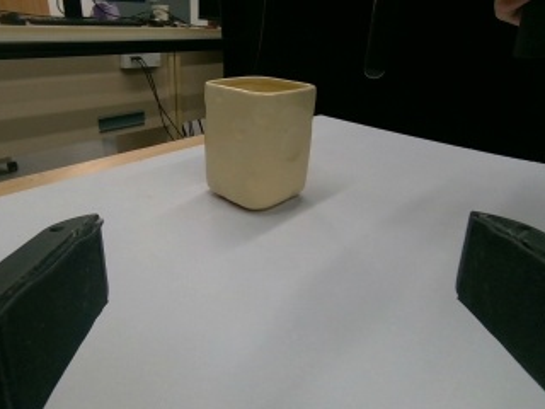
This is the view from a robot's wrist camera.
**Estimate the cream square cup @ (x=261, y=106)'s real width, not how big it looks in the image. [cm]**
9.7 centimetres.

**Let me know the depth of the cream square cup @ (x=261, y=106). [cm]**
29.7 centimetres.

